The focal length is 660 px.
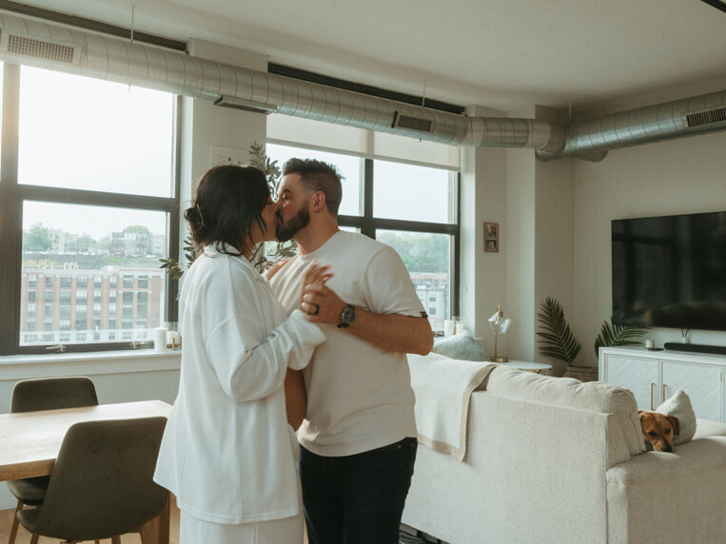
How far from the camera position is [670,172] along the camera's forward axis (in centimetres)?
633

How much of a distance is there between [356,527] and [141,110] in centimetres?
405

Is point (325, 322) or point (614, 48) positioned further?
point (614, 48)

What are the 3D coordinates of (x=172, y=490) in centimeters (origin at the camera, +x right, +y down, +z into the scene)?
(-45, 52, 155)

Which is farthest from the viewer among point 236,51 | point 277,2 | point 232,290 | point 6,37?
point 236,51

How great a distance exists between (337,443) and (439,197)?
5356 millimetres

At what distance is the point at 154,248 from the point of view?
491 cm

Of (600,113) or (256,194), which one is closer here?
(256,194)

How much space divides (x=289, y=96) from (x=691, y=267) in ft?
12.8

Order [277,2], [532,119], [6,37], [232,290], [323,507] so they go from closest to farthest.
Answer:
[232,290]
[323,507]
[6,37]
[277,2]
[532,119]

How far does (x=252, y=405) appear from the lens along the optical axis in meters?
1.45

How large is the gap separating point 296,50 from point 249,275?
3996 mm

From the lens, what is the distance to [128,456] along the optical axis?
228cm

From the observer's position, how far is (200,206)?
156cm

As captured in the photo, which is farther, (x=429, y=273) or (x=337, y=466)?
(x=429, y=273)

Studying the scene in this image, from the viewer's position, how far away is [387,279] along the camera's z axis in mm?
1729

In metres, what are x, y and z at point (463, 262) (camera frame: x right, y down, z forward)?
(1.03, -0.10, 6.86)

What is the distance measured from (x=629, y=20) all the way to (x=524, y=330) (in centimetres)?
321

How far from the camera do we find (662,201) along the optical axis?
6.37 m

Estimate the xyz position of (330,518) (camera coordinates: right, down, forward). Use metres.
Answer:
(-0.09, 0.66, 1.78)

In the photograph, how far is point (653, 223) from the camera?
20.7ft

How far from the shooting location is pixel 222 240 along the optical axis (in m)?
1.53

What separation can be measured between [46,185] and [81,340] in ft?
3.62
